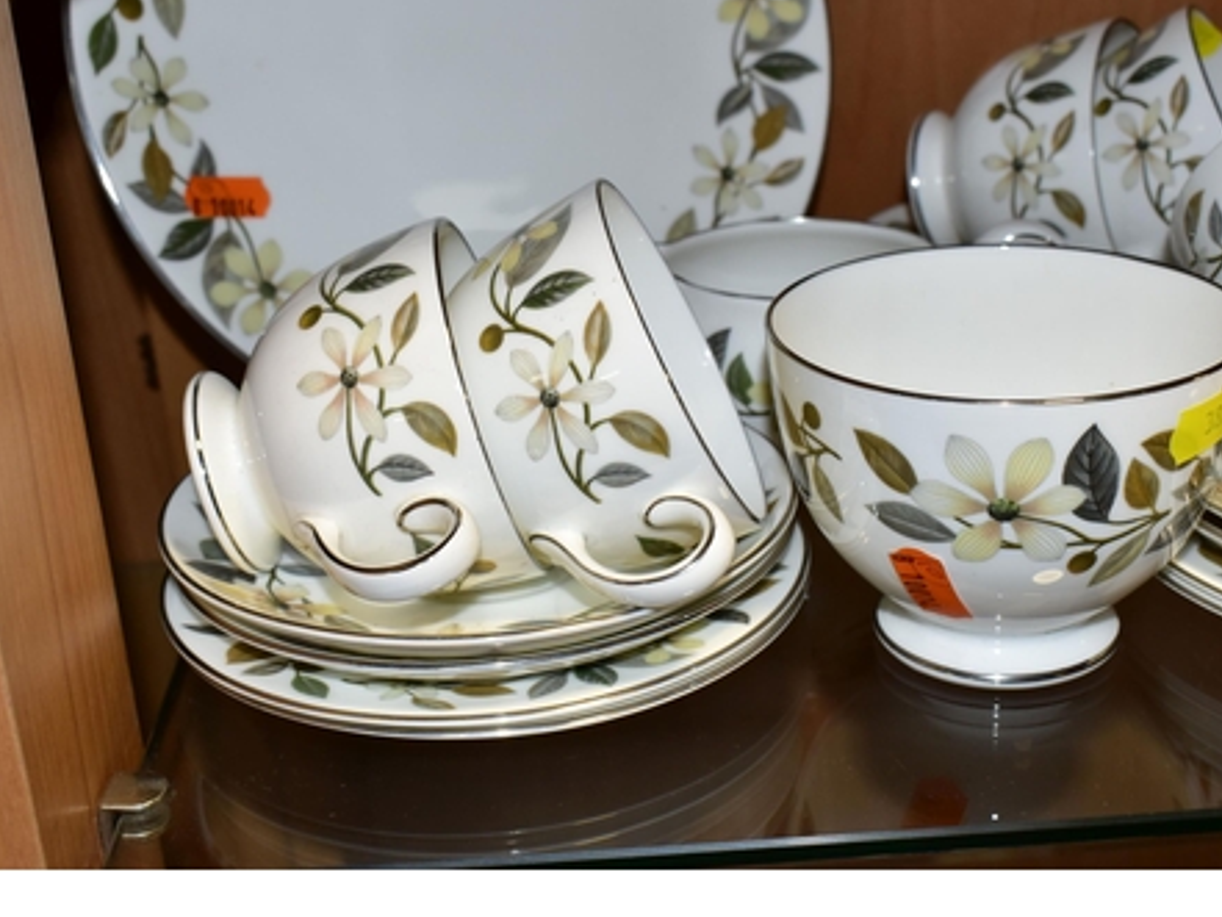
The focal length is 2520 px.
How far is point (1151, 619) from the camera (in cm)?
64.3
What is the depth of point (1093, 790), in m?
0.586
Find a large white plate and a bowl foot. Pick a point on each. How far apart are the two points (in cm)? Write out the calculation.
Large white plate: at (433, 98), depth ≈ 71.7 cm
Bowl foot: at (996, 649), depth ≈ 60.9 cm
Difference across the image ≈ 20.5 cm
Depth difference = 71.7 - 60.9 = 10.8 cm
Total distance = sqrt(difference across the image^2 + depth difference^2) = sqrt(20.5^2 + 10.8^2) = 23.2 cm
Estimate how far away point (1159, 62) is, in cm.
69.3
